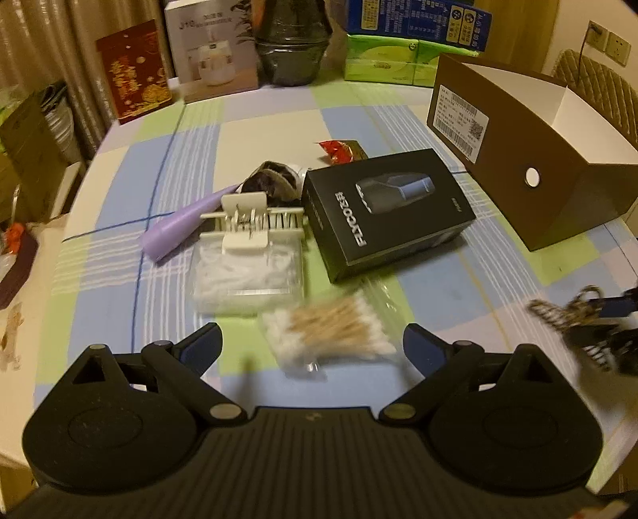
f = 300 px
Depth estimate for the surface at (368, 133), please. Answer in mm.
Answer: 363 millimeters.
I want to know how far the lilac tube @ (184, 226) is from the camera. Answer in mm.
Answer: 242 millimeters.
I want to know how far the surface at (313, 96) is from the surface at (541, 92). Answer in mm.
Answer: 416 millimeters.
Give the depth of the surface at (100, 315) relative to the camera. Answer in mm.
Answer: 208 millimeters.
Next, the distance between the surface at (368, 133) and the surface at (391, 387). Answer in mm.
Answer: 308 millimeters.
